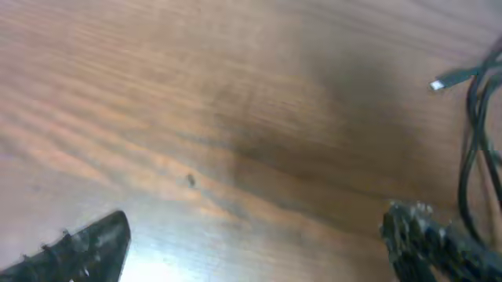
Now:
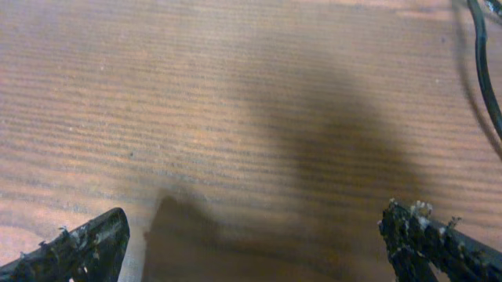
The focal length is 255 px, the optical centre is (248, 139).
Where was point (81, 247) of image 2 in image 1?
on the gripper
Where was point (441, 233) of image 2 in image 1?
on the gripper
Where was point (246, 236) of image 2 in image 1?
out of view
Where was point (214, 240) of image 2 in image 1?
out of view
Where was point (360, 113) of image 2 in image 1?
out of view
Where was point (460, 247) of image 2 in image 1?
on the gripper
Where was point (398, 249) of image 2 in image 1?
on the gripper
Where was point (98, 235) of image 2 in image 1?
on the gripper
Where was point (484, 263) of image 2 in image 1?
on the gripper
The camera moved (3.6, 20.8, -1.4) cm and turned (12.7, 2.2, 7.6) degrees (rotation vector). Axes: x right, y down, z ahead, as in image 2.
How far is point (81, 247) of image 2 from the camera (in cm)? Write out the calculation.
Match in image 1: it moves with the camera, so can't triangulate
Depth by eye ≈ 7.0 cm
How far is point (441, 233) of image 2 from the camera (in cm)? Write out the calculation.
Match in image 1: it moves with the camera, so can't triangulate
Depth by eye ≈ 7.0 cm
